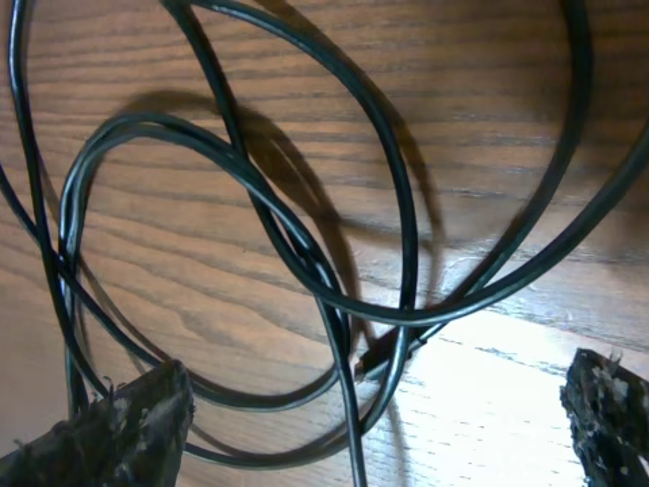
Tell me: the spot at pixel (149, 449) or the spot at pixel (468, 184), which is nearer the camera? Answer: spot at pixel (149, 449)
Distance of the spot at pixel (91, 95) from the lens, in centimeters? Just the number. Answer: 19.1
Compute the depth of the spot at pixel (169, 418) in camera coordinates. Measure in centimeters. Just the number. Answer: 8.7
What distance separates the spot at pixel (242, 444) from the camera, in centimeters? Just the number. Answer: 20.4
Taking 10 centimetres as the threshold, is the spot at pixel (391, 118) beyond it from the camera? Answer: yes
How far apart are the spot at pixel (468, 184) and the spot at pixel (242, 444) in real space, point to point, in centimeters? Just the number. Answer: 15.6
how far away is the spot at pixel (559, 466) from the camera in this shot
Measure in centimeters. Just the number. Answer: 13.4
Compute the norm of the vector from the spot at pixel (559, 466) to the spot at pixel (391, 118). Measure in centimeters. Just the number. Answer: 12.2
